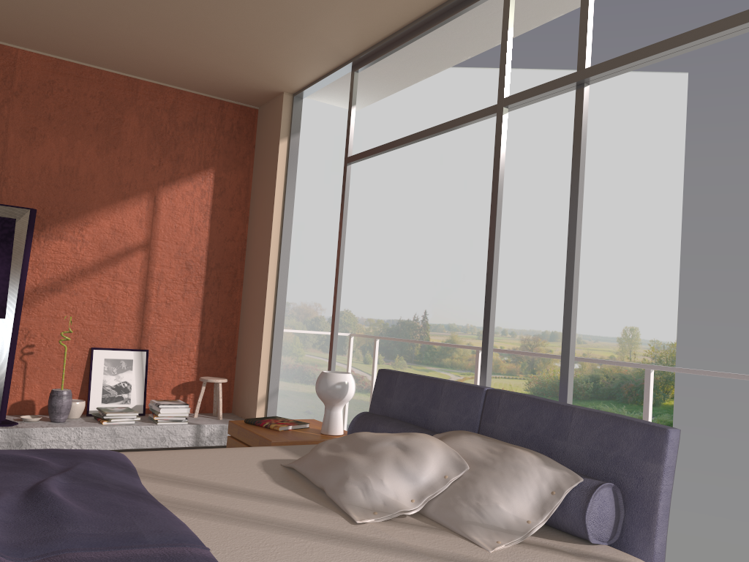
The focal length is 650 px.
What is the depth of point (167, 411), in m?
5.31
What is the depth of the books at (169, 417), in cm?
530.7
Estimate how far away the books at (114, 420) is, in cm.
512.7
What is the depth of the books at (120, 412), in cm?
513.8
